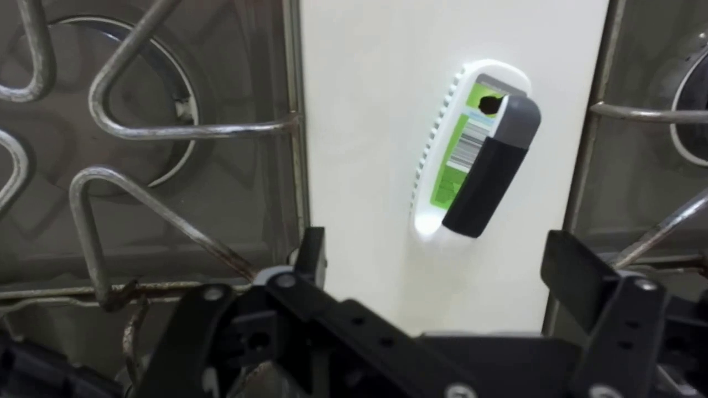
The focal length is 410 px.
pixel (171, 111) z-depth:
9.0 inches.
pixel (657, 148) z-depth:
10.8 inches.
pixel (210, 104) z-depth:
9.2 inches.
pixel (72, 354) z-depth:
11.6 inches.
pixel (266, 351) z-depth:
4.6 inches.
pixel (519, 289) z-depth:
11.3 inches.
